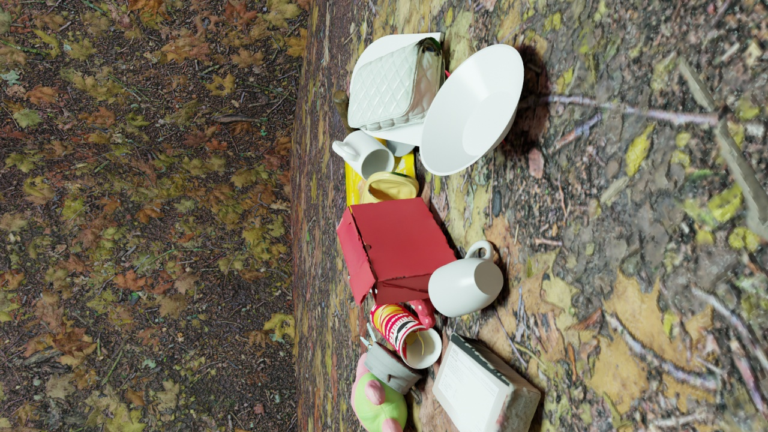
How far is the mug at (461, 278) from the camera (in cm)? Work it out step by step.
Edge pixels: (429, 297), (494, 252)
True size ≈ 10.3 cm
Apparent size = √((494 - 429)² + (297 - 252)²) = 79 px
Focal length ≈ 550 px
Distance = focal length × true size / apparent size = 550 × 10.3 / 79 = 71.7 cm
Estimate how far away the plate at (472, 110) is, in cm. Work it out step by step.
Edge pixels: (513, 46), (434, 174)
True size ≈ 18.4 cm
Apparent size = √((513 - 434)² + (174 - 46)²) = 150 px
Distance = focal length × true size / apparent size = 550 × 18.4 / 150 = 67.5 cm
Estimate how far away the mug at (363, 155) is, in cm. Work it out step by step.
Edge pixels: (350, 133), (391, 171)
True size ≈ 10.9 cm
Apparent size = √((391 - 350)² + (171 - 133)²) = 56 px
Distance = focal length × true size / apparent size = 550 × 10.9 / 56 = 107.1 cm
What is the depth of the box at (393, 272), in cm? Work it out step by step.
Edge pixels: (352, 204), (352, 430)
True size ≈ 37.6 cm
Apparent size = 430 - 204 = 226 px
Distance = focal length × true size / apparent size = 550 × 37.6 / 226 = 91.5 cm
